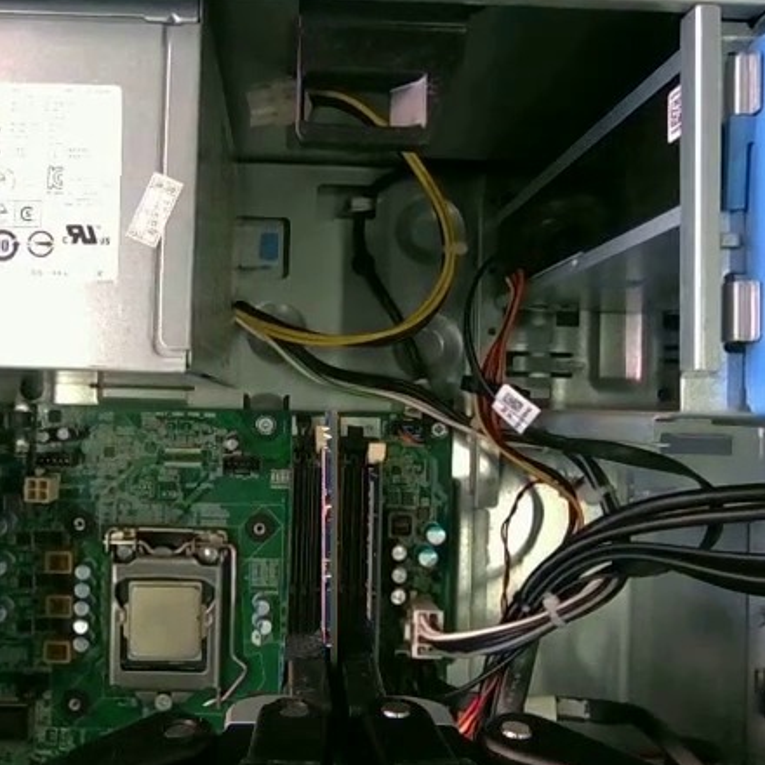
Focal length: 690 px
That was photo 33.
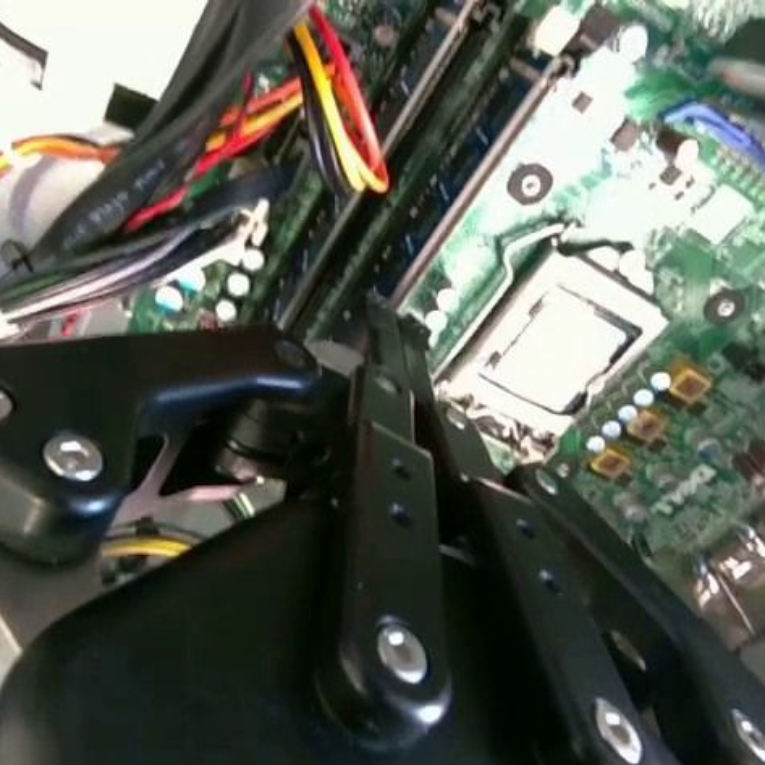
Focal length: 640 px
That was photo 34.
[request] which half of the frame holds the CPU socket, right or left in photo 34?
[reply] Right
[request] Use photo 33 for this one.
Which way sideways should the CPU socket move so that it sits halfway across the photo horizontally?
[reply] Right
